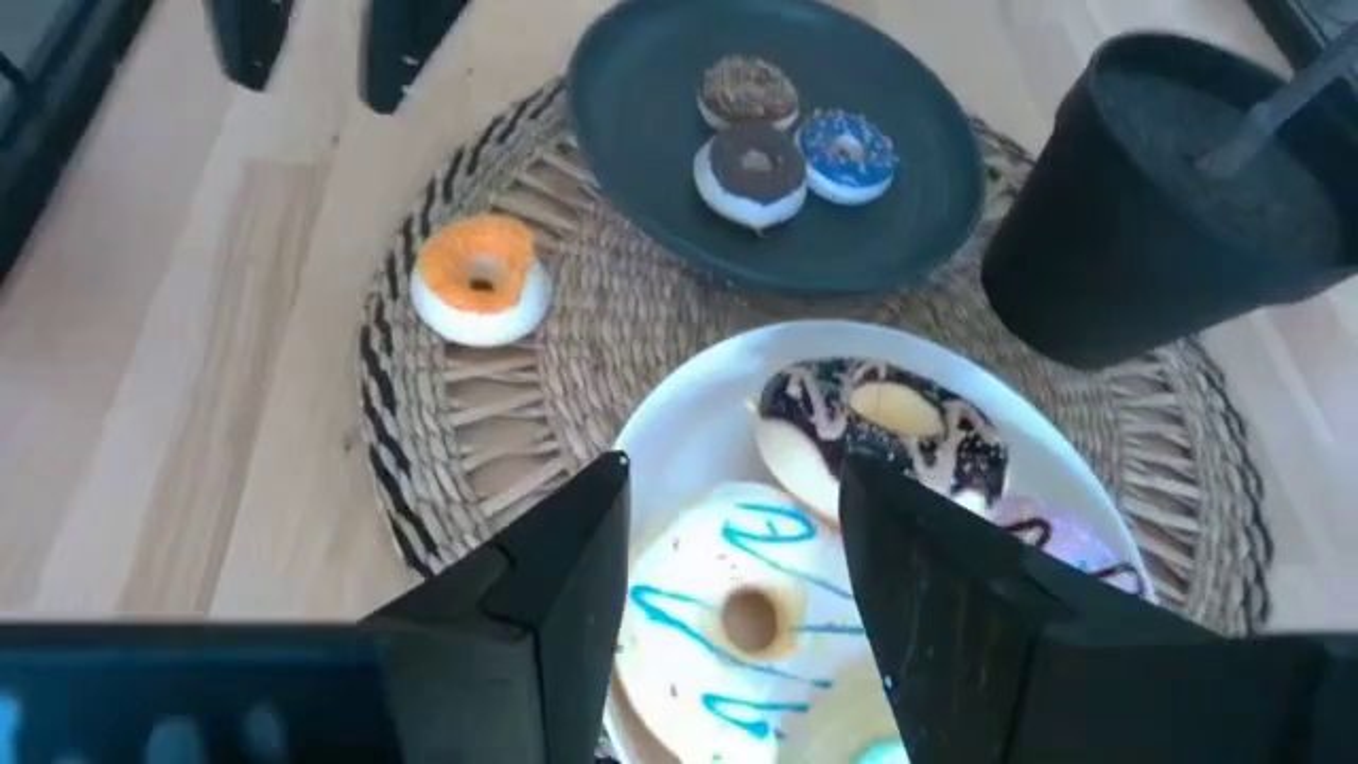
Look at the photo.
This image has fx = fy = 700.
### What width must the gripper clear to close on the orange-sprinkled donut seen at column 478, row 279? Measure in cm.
4.5 cm

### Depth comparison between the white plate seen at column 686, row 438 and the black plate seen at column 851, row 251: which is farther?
It's the black plate.

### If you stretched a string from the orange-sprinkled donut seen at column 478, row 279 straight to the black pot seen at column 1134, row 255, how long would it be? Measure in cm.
Estimated: 23.7 cm.

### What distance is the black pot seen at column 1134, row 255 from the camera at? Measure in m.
Its depth is about 0.248 m.

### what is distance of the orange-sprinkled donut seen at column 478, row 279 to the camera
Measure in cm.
Maybe 25.2 cm.

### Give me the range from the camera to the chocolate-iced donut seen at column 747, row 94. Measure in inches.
Its depth is about 12.7 in.

